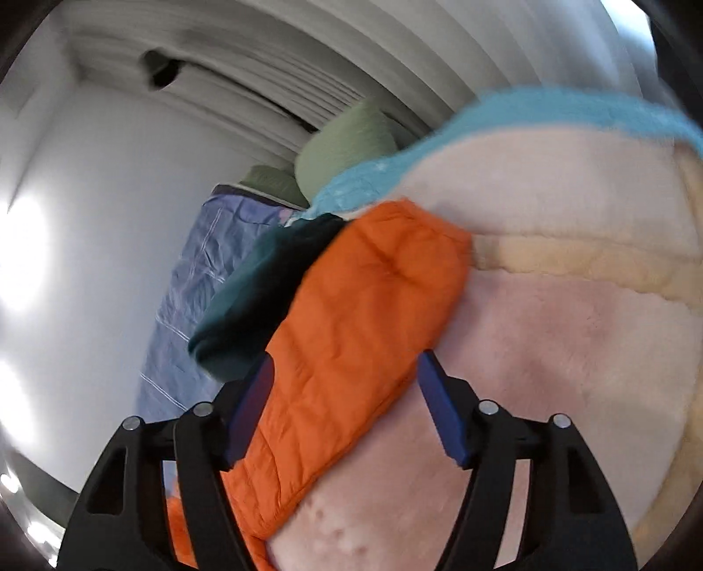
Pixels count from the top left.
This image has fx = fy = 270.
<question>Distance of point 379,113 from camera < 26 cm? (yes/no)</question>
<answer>No</answer>
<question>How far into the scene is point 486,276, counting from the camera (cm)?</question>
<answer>15.8 cm</answer>
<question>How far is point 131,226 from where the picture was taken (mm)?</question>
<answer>975 mm</answer>
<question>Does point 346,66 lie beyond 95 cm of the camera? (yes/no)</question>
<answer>No</answer>
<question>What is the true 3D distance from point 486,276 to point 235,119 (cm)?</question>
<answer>123.9 cm</answer>
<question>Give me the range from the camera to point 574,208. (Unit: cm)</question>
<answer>11.7 cm</answer>
